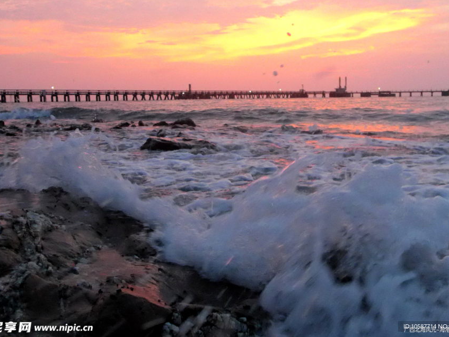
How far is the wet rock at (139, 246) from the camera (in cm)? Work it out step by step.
Endpoints: (119, 246), (156, 253)
Real size ≈ 27.8 cm
Apparent size = √((156 − 119)² + (253 − 246)²) = 38 px
Focal length ≈ 370 px
Distance from the camera = focal length × real size ÷ apparent size = 370 × 27.8 ÷ 38 = 270.7 cm
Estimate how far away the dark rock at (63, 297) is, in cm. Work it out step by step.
Endpoints: (21, 289), (91, 309)
Real size ≈ 35.9 cm
Apparent size = √((91 − 21)² + (309 − 289)²) = 73 px
Distance from the camera = focal length × real size ÷ apparent size = 370 × 35.9 ÷ 73 = 182.0 cm
